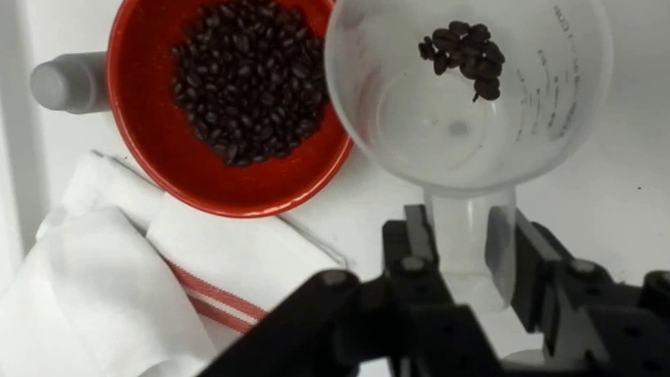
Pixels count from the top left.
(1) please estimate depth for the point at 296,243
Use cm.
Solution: Along the camera's viewing axis, the point at 296,243 is 38.4 centimeters out.
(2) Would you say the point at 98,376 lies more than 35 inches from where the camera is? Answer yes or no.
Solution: no
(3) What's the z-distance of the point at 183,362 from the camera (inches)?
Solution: The estimated depth of the point at 183,362 from the camera is 13.8 inches.
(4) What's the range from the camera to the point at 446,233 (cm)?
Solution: Relative to the camera, the point at 446,233 sits at a depth of 16.0 centimeters.
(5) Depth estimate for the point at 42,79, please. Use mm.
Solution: The point at 42,79 is at a depth of 356 millimeters.
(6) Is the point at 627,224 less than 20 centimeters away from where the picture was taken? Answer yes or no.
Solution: no
